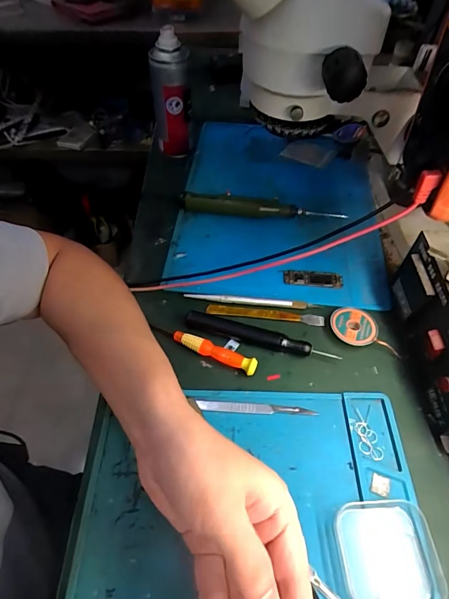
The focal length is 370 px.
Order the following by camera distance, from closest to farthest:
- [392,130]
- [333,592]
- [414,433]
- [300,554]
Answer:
1. [300,554]
2. [333,592]
3. [414,433]
4. [392,130]

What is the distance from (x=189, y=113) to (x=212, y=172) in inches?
3.32

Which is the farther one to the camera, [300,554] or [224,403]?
[224,403]

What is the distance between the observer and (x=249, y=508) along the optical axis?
21.3 cm

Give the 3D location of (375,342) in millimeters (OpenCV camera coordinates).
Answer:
(146, 42, 359)

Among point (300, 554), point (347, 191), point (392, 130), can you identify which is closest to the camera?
point (300, 554)

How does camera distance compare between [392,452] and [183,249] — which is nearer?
[392,452]

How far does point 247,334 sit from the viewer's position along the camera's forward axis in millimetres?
360

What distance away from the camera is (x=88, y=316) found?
0.309 meters

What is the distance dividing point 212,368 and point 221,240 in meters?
0.167

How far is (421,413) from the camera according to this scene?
329 mm

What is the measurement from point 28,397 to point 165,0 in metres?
1.118

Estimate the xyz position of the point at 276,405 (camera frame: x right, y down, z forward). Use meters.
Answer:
(0.046, 0.093, 0.328)

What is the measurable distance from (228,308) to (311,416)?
13.4cm

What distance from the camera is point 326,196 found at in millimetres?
525

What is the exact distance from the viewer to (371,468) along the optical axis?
29.6 centimetres

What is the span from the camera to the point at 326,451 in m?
0.306

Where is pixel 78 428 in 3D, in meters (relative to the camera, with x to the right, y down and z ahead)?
(-0.450, 0.397, 1.145)

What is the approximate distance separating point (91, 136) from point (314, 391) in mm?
941

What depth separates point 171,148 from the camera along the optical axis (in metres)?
0.568

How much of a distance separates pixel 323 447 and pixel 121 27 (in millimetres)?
864

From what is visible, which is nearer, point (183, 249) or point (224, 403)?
point (224, 403)

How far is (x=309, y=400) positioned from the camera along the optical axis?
1.089 feet
